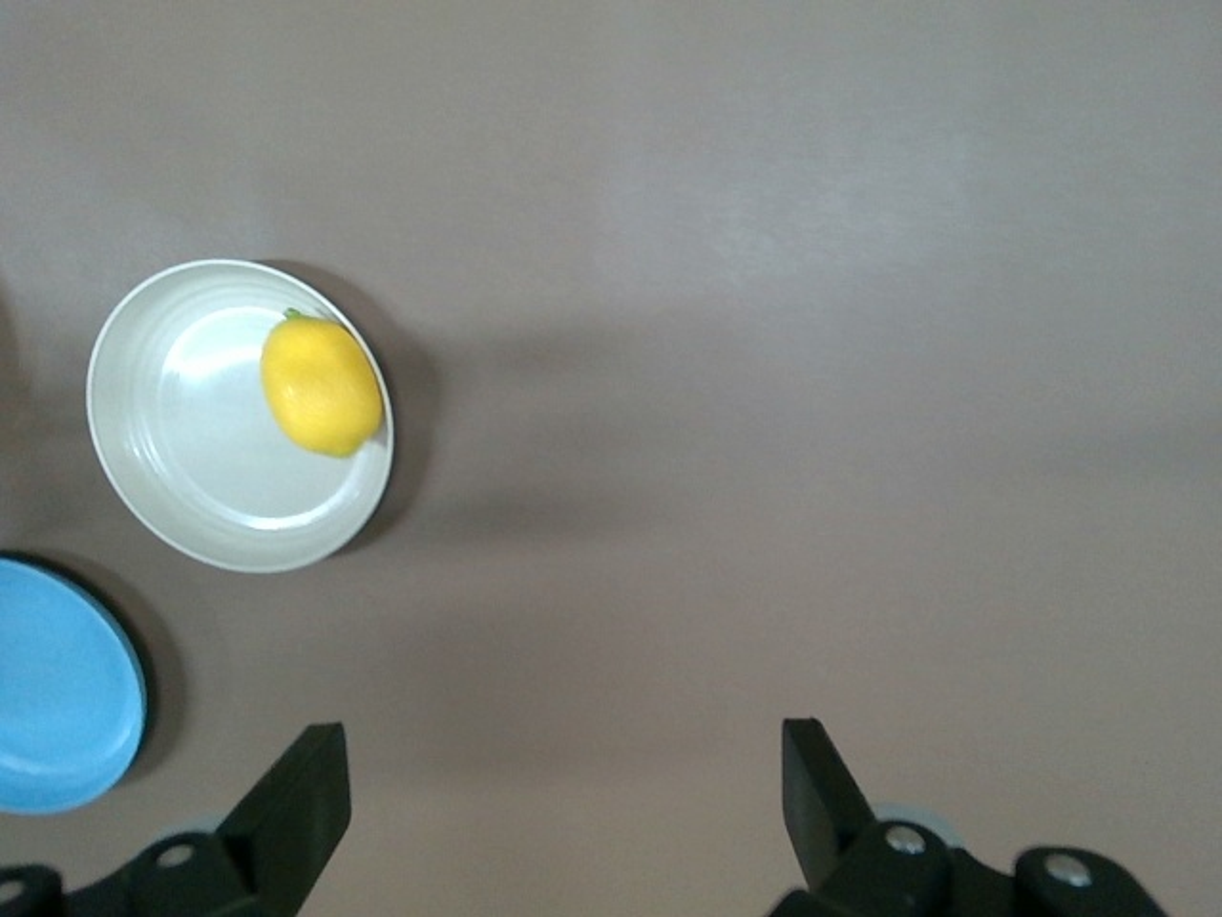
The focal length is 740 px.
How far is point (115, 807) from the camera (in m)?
0.56
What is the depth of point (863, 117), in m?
0.41
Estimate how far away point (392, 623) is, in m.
0.50
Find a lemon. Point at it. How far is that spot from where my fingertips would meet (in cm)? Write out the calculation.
Where the fingertips would meet: at (566, 730), depth ~ 16.4 cm
Lemon: at (321, 383), depth ~ 39.7 cm
Ahead = object depth - fingertip depth = 39.7 - 16.4 = 23.3 cm
Right of the fingertips ~ -14.7 cm
Down from the fingertips ~ -10.2 cm
Total distance = sqrt(ahead**2 + right**2 + down**2) = sqrt(23.3**2 + (-14.7)**2 + (-10.2)**2) = 29.4 cm
